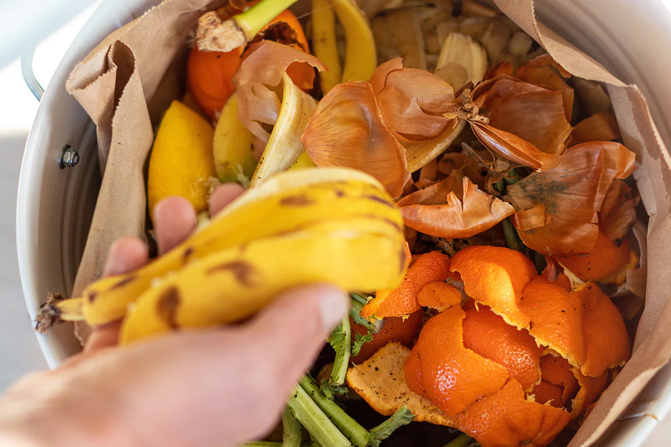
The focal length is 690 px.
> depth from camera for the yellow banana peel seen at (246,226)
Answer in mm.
318
